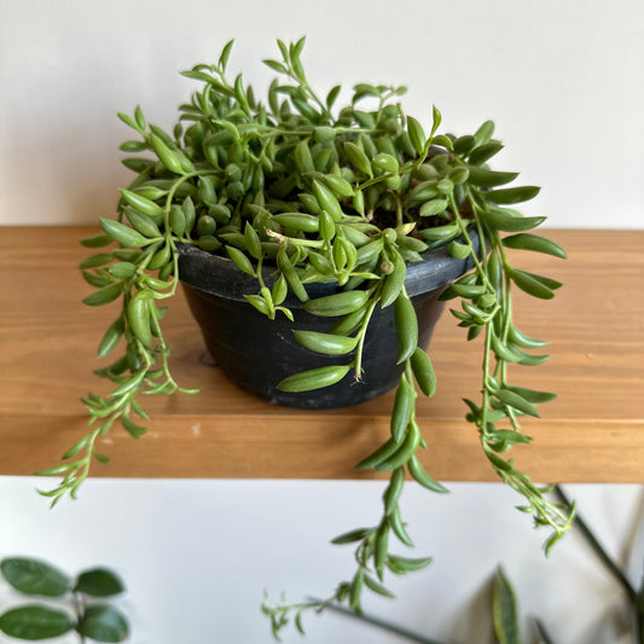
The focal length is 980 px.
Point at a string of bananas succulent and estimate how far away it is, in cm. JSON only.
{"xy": [309, 237], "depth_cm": 59.7}
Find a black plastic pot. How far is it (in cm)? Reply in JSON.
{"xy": [276, 340], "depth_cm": 61.6}
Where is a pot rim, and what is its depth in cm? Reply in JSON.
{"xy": [242, 283], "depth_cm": 57.2}
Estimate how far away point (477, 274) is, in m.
0.606
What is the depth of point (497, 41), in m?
0.781
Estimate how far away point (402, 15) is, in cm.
76.9
